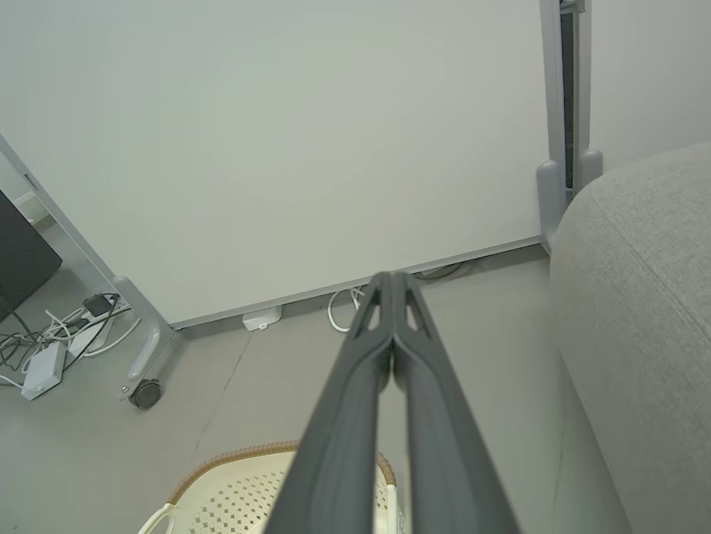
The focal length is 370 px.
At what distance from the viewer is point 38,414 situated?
994 millimetres

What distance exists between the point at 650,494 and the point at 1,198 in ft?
8.067

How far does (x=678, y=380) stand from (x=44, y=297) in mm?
2288

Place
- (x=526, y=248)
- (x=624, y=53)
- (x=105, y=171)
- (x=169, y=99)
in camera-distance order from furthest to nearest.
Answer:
(x=526, y=248) > (x=105, y=171) > (x=169, y=99) > (x=624, y=53)

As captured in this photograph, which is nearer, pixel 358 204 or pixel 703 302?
pixel 703 302

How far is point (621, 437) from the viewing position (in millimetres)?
276

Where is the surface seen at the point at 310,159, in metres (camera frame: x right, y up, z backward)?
(-0.081, 0.197, -0.673)

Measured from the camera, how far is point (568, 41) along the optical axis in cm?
52.3

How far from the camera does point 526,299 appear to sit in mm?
707

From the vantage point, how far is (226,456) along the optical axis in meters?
0.477

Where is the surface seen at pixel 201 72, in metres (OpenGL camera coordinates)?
(-0.248, 0.316, -0.605)

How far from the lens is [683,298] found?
0.219 meters

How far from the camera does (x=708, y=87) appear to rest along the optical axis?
0.522m

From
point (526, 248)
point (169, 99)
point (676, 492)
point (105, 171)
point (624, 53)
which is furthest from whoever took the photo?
point (526, 248)

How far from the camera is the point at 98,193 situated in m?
0.754

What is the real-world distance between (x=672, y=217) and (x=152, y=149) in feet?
2.549

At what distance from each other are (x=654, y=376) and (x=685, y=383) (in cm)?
2.6

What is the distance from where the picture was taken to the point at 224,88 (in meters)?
0.616

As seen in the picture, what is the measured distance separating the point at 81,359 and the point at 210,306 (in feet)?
1.815

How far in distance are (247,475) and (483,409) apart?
0.355 metres

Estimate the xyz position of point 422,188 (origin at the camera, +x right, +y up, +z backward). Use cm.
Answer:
(12.8, 15.0, -68.6)

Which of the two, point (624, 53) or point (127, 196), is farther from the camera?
point (127, 196)
